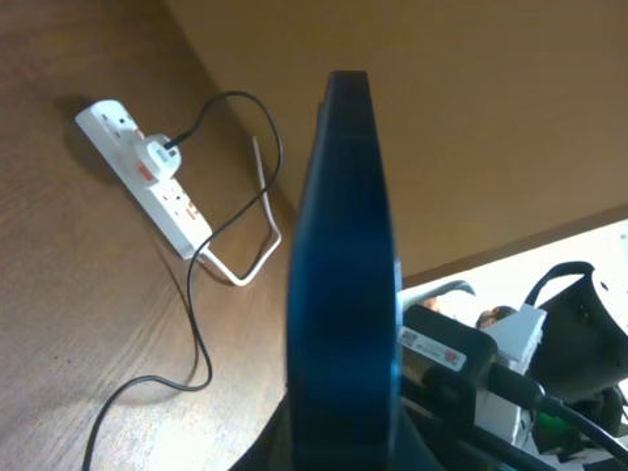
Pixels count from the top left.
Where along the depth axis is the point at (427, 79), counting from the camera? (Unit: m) About 0.774 m
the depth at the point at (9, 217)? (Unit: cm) About 37.7 cm
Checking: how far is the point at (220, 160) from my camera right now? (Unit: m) About 0.748 m
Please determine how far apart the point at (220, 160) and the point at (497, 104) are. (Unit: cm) About 51.9 cm
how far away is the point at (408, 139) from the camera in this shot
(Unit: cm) About 83.5 cm
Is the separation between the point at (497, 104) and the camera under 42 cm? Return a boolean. False
